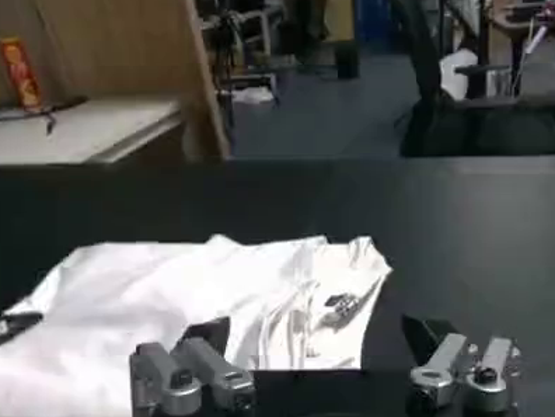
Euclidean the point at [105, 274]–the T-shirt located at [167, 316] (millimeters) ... 106
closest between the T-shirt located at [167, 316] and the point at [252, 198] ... T-shirt located at [167, 316]
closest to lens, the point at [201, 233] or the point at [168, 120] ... point at [201, 233]
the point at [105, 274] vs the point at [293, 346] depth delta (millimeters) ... 115
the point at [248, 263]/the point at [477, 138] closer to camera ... point at [248, 263]
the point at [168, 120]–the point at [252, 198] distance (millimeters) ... 726
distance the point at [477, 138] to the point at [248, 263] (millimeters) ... 1292
